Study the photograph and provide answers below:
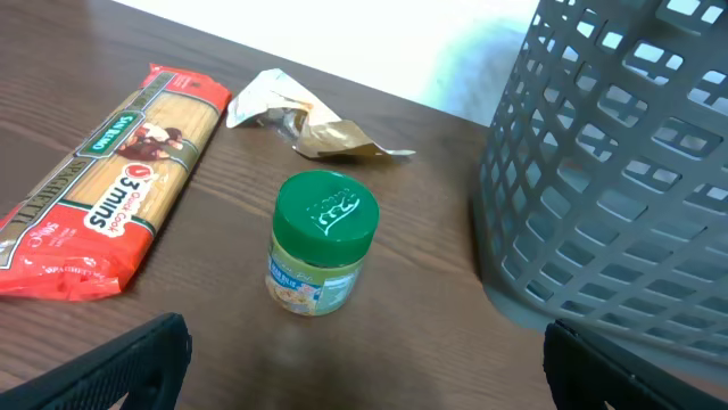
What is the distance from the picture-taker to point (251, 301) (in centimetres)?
26.1

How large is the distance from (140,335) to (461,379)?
23.5 cm

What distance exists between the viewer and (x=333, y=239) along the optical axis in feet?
0.693

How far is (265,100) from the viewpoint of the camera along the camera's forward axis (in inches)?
16.00

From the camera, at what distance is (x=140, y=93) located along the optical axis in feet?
1.210

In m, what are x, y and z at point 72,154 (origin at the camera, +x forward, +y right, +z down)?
(0.285, -0.230, -0.040)

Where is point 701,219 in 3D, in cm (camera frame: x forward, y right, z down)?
(19.5, 17.8, 0.7)

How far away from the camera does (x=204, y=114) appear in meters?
0.382

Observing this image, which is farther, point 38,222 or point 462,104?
point 462,104

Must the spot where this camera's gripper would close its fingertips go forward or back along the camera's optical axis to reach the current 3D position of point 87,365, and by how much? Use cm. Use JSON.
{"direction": "back", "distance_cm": 2.9}

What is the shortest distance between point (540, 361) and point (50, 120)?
48.4 centimetres

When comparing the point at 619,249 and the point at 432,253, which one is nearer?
the point at 619,249

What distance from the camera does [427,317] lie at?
29.2 cm

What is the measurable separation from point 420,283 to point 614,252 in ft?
0.476

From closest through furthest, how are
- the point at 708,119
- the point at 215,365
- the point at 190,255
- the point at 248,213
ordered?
the point at 708,119
the point at 215,365
the point at 190,255
the point at 248,213

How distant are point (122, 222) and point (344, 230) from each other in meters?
0.155

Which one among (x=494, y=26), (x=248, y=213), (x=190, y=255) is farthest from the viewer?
(x=494, y=26)

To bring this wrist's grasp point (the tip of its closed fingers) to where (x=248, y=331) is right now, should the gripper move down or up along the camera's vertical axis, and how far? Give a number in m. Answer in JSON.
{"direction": "down", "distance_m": 0.050}

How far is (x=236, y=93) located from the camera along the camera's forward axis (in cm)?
47.6

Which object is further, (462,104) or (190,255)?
(462,104)

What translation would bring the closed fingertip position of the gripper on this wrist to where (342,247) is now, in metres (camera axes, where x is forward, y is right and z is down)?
(0.121, -0.013, -0.009)

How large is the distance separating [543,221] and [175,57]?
50.8 centimetres

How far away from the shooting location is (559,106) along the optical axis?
9.65 inches

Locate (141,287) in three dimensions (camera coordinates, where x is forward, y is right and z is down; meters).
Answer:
(0.247, -0.151, 0.055)

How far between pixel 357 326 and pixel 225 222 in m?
0.140

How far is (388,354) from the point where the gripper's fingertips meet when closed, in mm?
179

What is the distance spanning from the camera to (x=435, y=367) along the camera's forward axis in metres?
0.262
